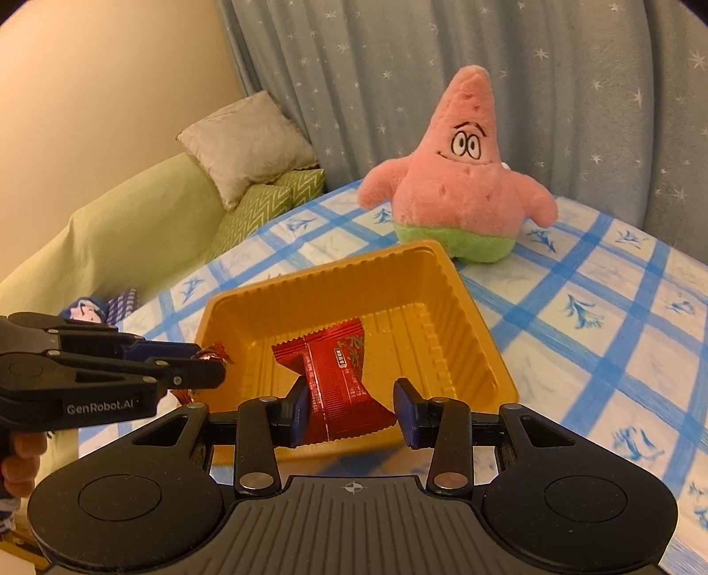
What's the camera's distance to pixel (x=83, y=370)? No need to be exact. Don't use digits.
four inches
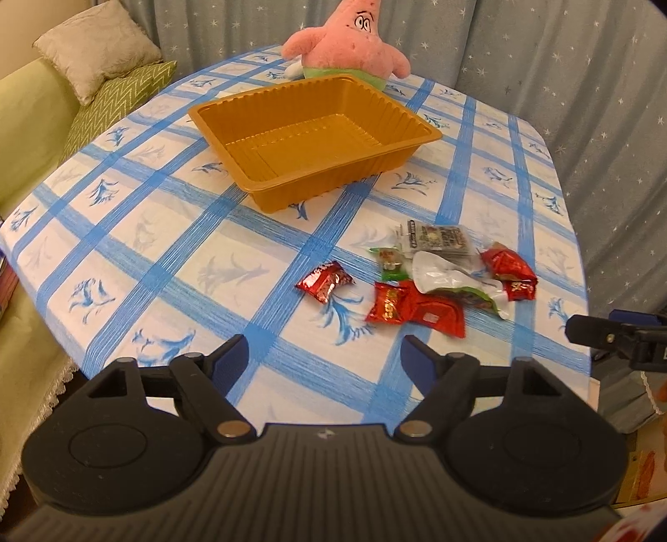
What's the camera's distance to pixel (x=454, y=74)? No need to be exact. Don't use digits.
twenty-five inches
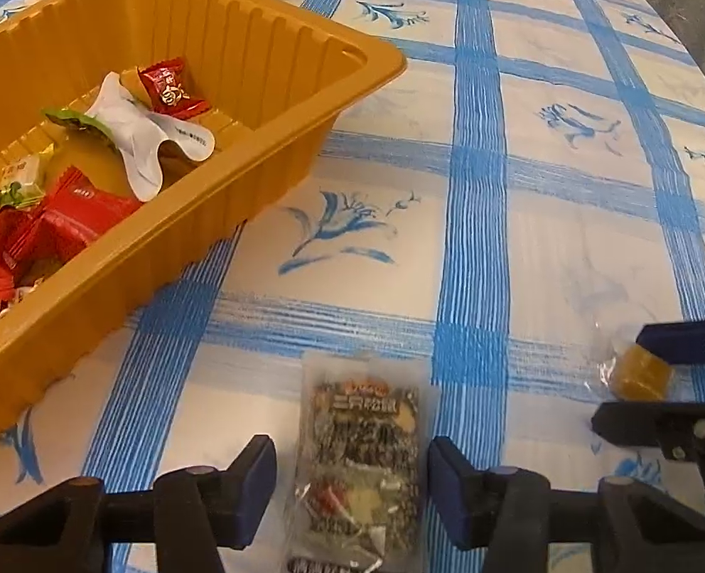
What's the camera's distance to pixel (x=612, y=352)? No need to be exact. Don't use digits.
eight inches
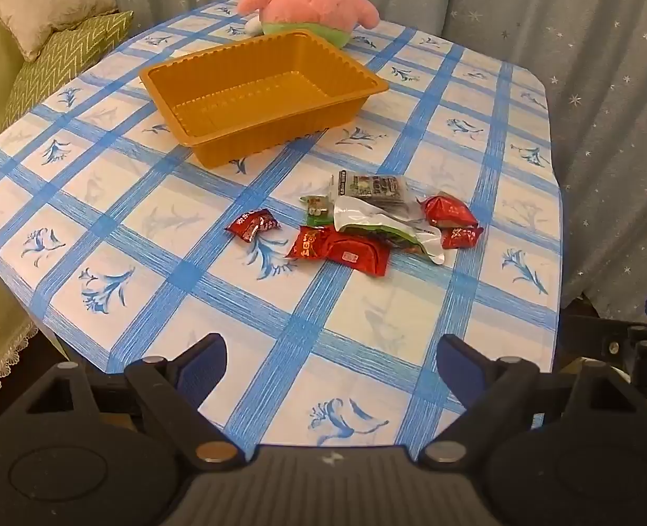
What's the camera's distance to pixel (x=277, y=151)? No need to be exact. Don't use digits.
eighteen inches
